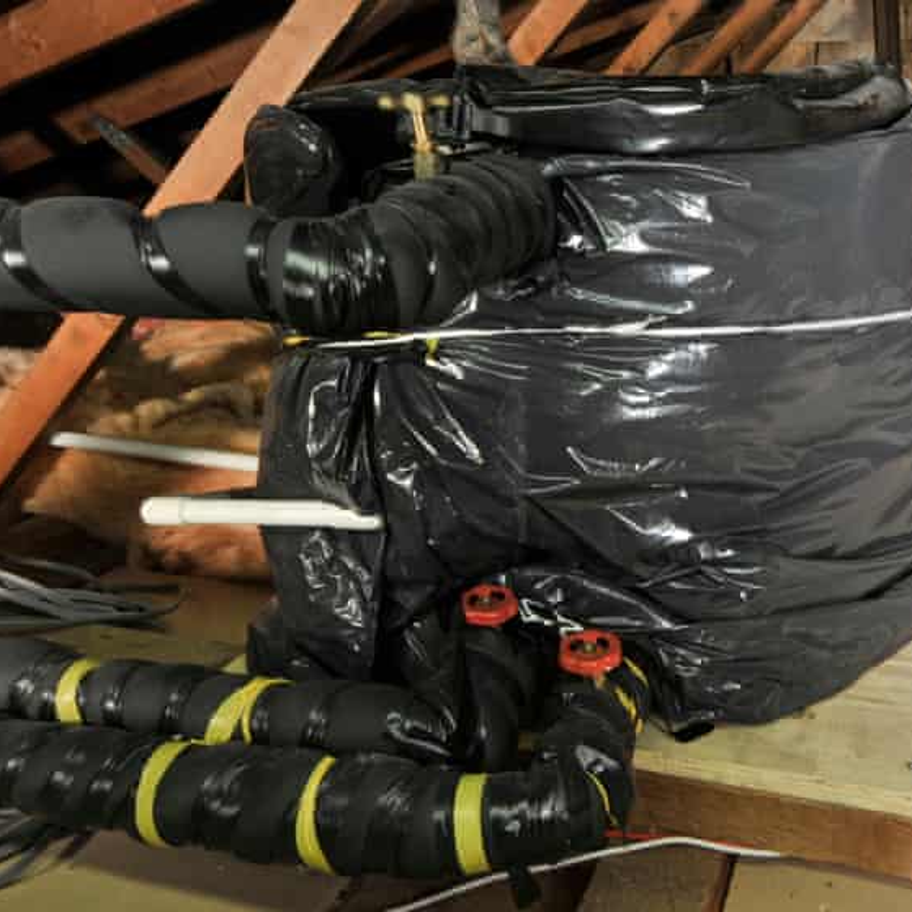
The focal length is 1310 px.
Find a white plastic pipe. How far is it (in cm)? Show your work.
Location: (254, 514)
Opposite edges: (143, 509), (378, 518)
Size in pixels = sqrt((378 - 143)**2 + (518 - 509)**2) = 235 px
Physical size ~ 22.2 cm
Depth = focal length * physical size / size in pixels = 1310 * 22.2 / 235 = 123.8 cm
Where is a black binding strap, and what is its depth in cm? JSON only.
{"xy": [20, 260], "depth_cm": 100.3}
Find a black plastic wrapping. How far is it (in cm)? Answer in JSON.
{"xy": [661, 399], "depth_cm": 120.8}
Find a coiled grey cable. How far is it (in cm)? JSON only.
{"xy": [41, 600], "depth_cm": 157.3}
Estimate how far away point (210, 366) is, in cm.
194.2
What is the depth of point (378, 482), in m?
1.250
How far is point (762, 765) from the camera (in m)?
1.200
